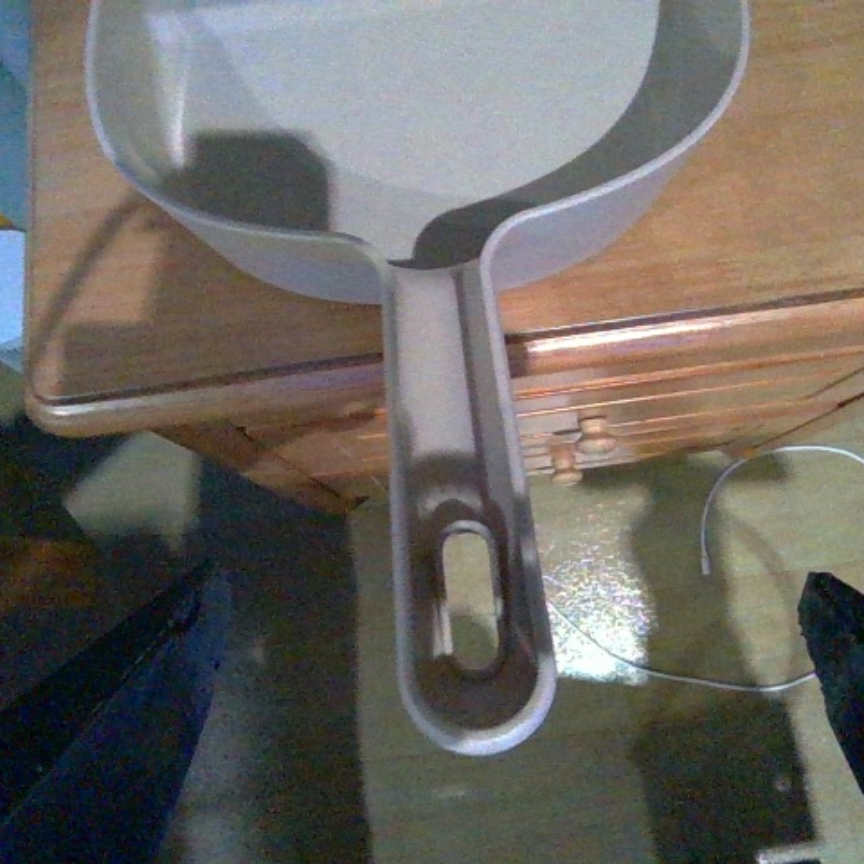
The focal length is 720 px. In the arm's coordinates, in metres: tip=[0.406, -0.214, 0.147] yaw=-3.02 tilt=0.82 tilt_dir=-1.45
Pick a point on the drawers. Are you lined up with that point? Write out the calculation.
Drawers: pixel (593, 434)
Spot straight below the gripper: (484, 618)
Error right in the picture ≈ 0.080 m
Error up in the picture ≈ 0.122 m
Picture right, in the arm's axes = (cos(yaw), sin(yaw)) = (cos(-3.02), sin(-3.02)) = (-0.993, -0.121)
Picture up, in the arm's axes = (-sin(yaw), cos(yaw)) = (0.121, -0.993)
Move = error right * picture right + error up * picture up = 0.080 * (-0.993, -0.121) + 0.122 * (0.121, -0.993) = (-0.065, -0.131) m
Target = tip + move = (0.406, -0.214) + (-0.065, -0.131) = (0.341, -0.345) m
Length of the move = sqrt((-0.065)^2 + (-0.131)^2) = 0.146 m
Lined up (within 0.02 m)? 0.146 >= 0.02, so no
